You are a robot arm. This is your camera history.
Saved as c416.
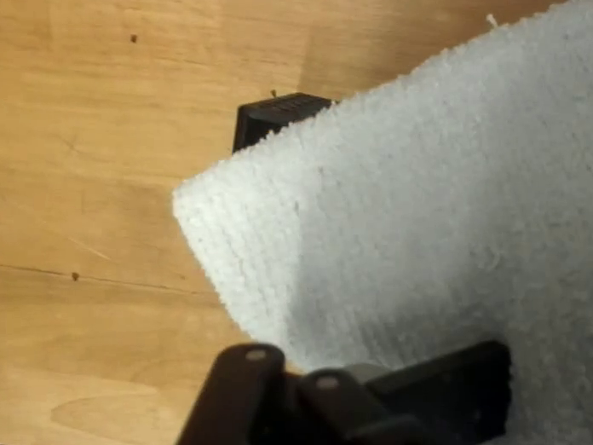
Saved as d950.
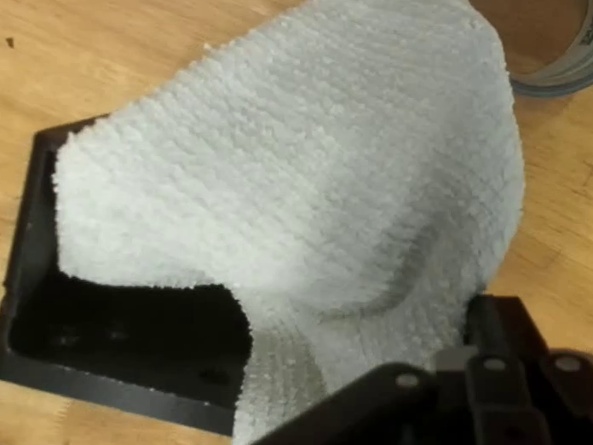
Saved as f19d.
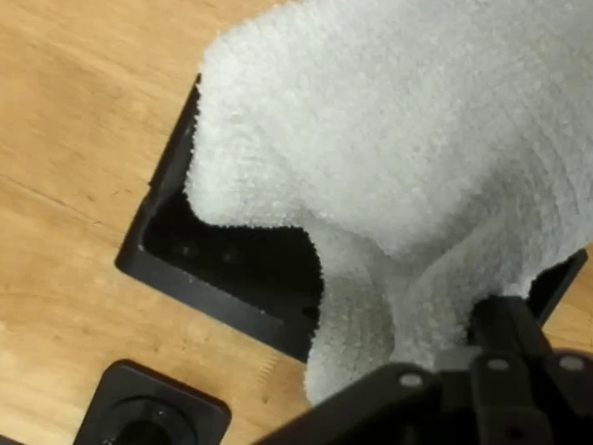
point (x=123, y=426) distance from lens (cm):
36.6
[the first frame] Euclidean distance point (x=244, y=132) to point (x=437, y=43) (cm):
16.2
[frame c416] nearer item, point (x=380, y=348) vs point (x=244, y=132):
point (x=380, y=348)
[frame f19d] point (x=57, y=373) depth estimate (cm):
37.7
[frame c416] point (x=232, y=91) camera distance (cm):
41.1
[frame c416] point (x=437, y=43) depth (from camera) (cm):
37.7
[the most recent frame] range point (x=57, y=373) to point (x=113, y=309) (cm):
5.4
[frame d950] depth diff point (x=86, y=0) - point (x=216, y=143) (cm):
13.9
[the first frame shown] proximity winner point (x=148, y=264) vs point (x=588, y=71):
point (x=588, y=71)
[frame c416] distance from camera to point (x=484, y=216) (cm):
13.5
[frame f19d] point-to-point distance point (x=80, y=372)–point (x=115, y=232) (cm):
8.7
